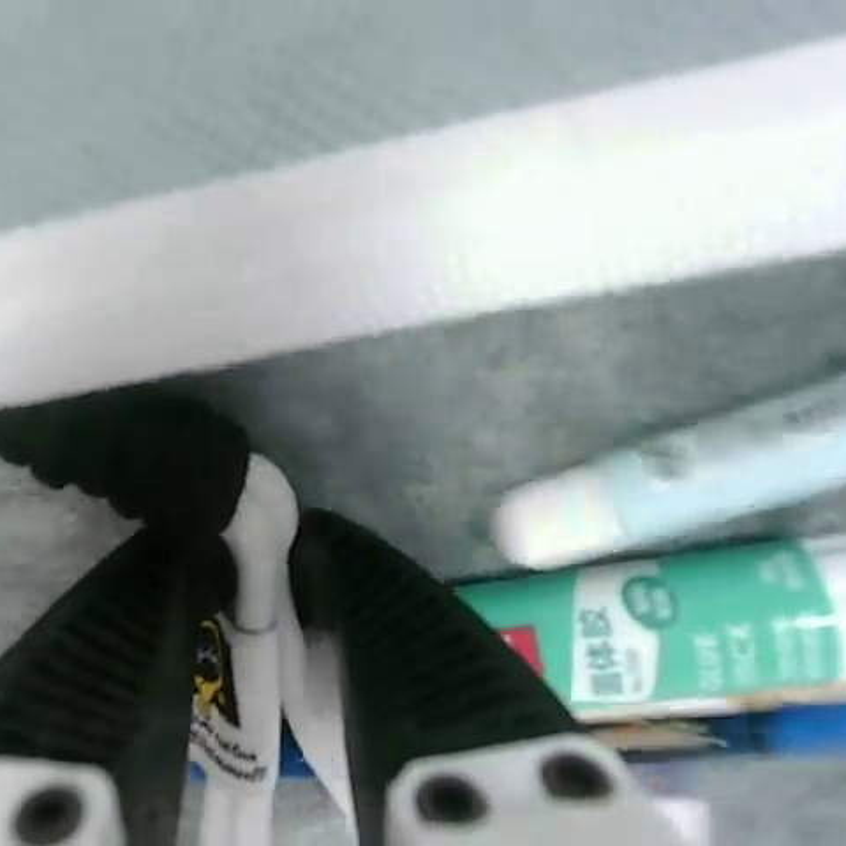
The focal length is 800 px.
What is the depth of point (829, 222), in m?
0.084
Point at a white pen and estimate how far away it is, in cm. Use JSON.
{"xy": [247, 615], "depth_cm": 12.0}
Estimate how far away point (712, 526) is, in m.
0.115
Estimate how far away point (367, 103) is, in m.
0.084
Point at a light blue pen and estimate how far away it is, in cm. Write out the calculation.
Position in the image: (702, 469)
Endpoints: (687, 427), (720, 524)
Apparent size = √((720 - 687)² + (524 - 427)²) = 102 px
True size ≈ 1.3 cm
Distance = focal length × true size / apparent size = 800 × 1.3 / 102 = 10.2 cm
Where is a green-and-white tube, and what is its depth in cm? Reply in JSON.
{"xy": [665, 635], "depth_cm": 11.8}
